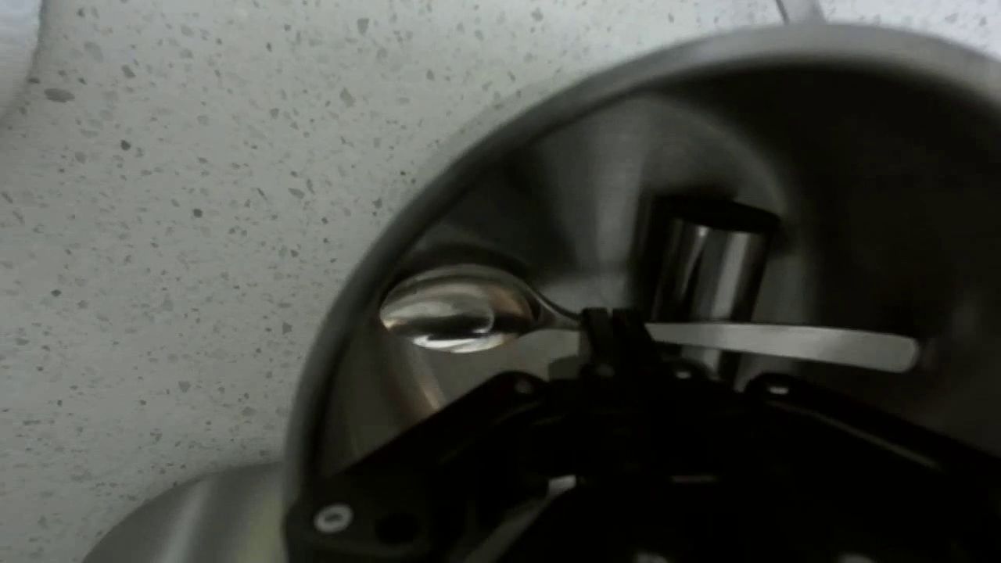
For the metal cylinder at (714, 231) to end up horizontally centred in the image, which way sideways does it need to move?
left

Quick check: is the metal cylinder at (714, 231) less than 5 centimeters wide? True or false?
true

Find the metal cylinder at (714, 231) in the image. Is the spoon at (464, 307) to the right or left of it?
left

